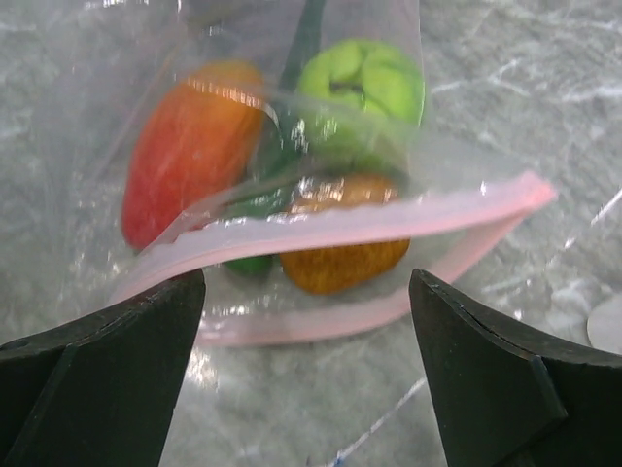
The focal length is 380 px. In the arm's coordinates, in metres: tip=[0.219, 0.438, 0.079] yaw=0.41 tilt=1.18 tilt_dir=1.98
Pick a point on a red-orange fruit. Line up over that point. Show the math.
Red-orange fruit: pixel (189, 146)
Spot straight below the gripper: (308, 295)
Offset right in the picture ≈ -0.056 m
Offset up in the picture ≈ 0.064 m
Picture right, in the arm's axes = (cos(yaw), sin(yaw)) = (cos(0.41), sin(0.41)) = (0.917, 0.399)
Picture up, in the arm's axes = (-sin(yaw), cos(yaw)) = (-0.399, 0.917)
Move = offset right × picture right + offset up × picture up = -0.056 × (0.917, 0.399) + 0.064 × (-0.399, 0.917) = (-0.077, 0.036) m
New position = tip + move = (0.219, 0.438) + (-0.077, 0.036) = (0.142, 0.474) m
Length of the move = √((-0.077)² + 0.036²) = 0.085 m
Lined up before moving (within 0.02 m)? 0.085 ≥ 0.02, so no
